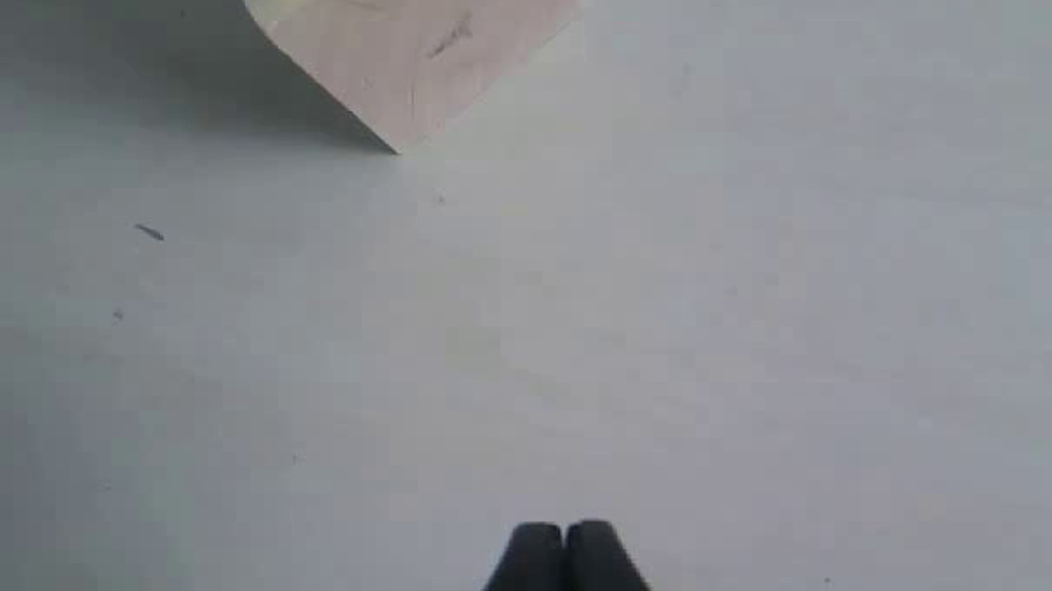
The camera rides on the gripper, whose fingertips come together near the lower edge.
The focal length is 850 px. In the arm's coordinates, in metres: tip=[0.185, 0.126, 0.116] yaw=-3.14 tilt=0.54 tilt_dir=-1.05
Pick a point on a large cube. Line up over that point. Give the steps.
Large cube: at (419, 37)
Going straight down, the gripper lands at: (683, 515)
Error right in the image ≈ -0.073 m
Error up in the image ≈ 0.137 m
Image right, in the arm's axes = (cos(yaw), sin(yaw)) = (cos(-3.14), sin(-3.14)) = (-1.000, -0.002)
Image up, in the arm's axes = (-sin(yaw), cos(yaw)) = (0.002, -1.000)
Move = error right × image right + error up × image up = -0.073 × (-1.000, -0.002) + 0.137 × (0.002, -1.000) = (0.073, -0.137) m
Target = tip + move = (0.185, 0.126) + (0.073, -0.137) = (0.258, -0.011) m
Distance to move = √(0.073² + (-0.137)²) = 0.155 m
Already lined up (within 0.02 m)? 0.155 ≥ 0.02, so no
